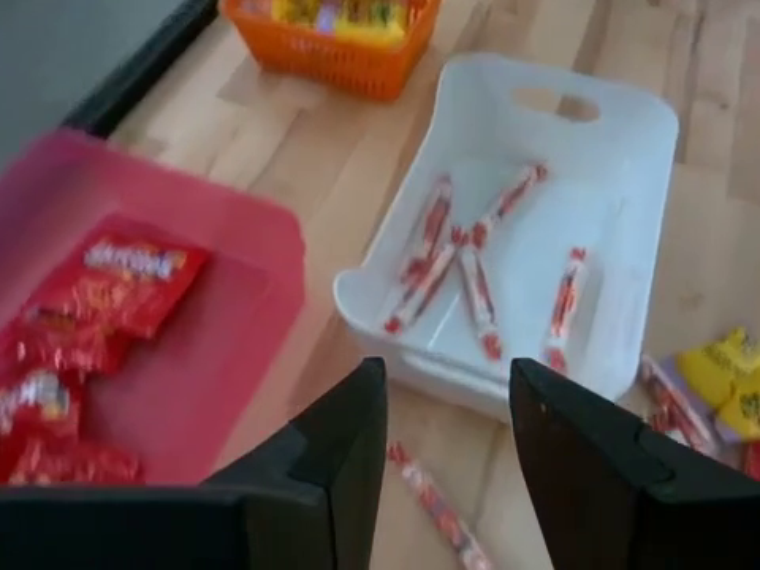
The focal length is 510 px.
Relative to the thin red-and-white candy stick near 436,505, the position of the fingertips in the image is higher.
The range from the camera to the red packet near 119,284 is 31.1 cm.
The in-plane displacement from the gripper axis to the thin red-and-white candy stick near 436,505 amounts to 0.6 cm to the right and 13.5 cm down.
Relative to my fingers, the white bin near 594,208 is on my right.
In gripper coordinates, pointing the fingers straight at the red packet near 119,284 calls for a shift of 18.4 cm to the left and 4.8 cm down.
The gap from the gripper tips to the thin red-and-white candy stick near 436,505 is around 17.3 cm.
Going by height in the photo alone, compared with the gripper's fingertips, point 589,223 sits higher.
